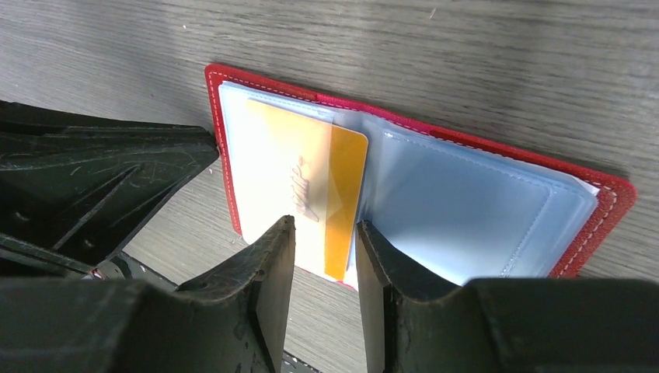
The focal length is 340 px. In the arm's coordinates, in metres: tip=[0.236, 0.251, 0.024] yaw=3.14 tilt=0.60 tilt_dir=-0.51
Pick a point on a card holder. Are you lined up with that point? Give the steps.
Card holder: at (490, 210)
Spot straight below the gripper: (330, 219)
Offset right in the image ≈ 0.062 m
Offset up in the image ≈ 0.031 m
Image right, in the arm's axes = (cos(yaw), sin(yaw)) = (cos(3.14), sin(3.14)) = (-1.000, 0.002)
Image up, in the arm's axes = (-sin(yaw), cos(yaw)) = (-0.002, -1.000)
Move = offset right * image right + offset up * image up = 0.062 * (-1.000, 0.002) + 0.031 * (-0.002, -1.000) = (-0.062, -0.031) m
New position = tip + move = (0.236, 0.251) + (-0.062, -0.031) = (0.174, 0.220) m
Distance to move = sqrt((-0.062)^2 + (-0.031)^2) = 0.069 m
Lined up (within 0.02 m)? 0.069 >= 0.02, so no
